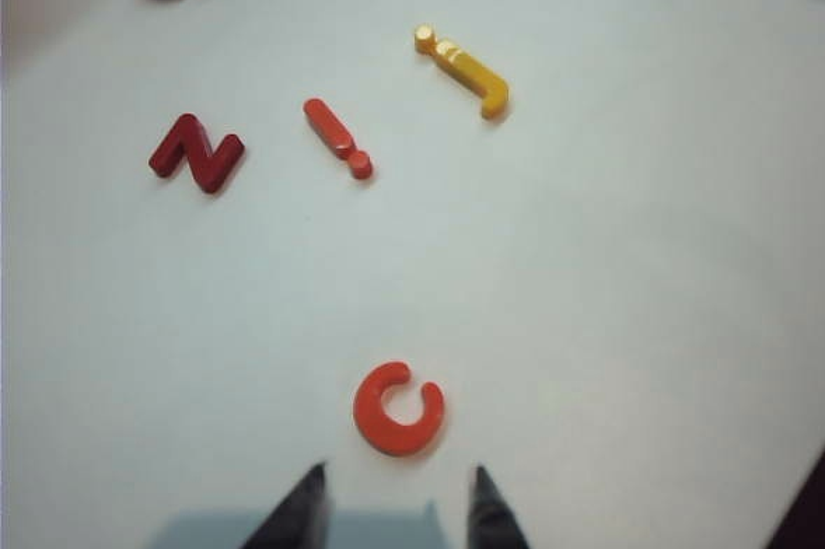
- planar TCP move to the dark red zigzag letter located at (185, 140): left 7.9 centimeters, up 0.8 centimeters
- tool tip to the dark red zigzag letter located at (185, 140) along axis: 12.6 centimeters
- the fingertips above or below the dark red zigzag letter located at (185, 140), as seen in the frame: below
